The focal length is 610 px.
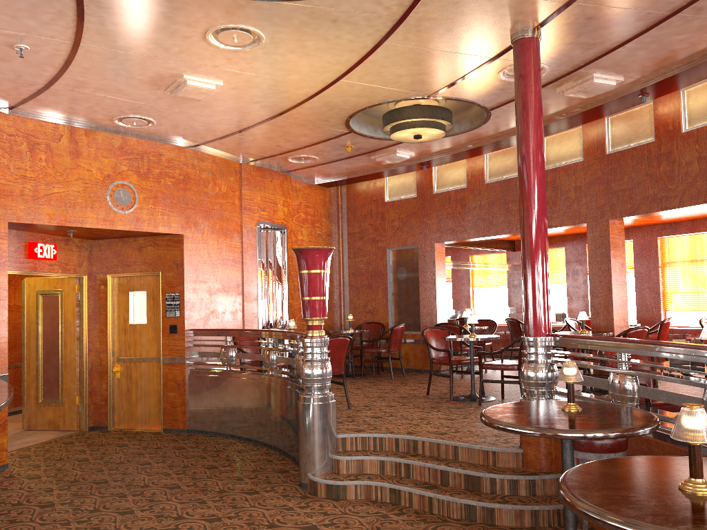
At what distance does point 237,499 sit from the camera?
4.89 m

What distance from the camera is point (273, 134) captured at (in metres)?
7.43

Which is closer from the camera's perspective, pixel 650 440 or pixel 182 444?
pixel 650 440

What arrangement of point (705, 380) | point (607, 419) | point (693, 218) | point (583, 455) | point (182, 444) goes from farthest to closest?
1. point (693, 218)
2. point (182, 444)
3. point (583, 455)
4. point (705, 380)
5. point (607, 419)

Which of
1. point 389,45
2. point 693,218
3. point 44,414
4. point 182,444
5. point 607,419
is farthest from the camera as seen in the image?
point 693,218

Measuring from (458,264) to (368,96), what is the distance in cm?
480

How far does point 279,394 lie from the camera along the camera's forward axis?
6.39 metres

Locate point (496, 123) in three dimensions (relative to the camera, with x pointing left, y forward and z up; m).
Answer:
(-1.67, 7.19, 1.77)

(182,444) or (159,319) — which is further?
(159,319)

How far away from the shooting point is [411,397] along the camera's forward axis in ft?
23.8

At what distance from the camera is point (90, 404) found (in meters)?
7.85

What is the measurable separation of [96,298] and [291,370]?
10.4 feet

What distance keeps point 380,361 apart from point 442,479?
4.46 metres

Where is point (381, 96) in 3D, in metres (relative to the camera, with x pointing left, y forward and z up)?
(-0.28, 6.14, 1.78)

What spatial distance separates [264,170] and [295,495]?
524cm

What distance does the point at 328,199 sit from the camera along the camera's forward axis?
1070cm

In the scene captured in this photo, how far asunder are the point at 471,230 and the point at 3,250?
6104 mm

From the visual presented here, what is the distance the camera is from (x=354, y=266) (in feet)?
35.4

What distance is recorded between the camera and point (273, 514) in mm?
4514

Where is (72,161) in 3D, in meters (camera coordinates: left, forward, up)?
(3.06, 6.68, 1.22)

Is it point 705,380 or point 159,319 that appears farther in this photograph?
point 159,319

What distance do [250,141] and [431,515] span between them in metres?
5.07

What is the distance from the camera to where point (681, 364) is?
11.8ft
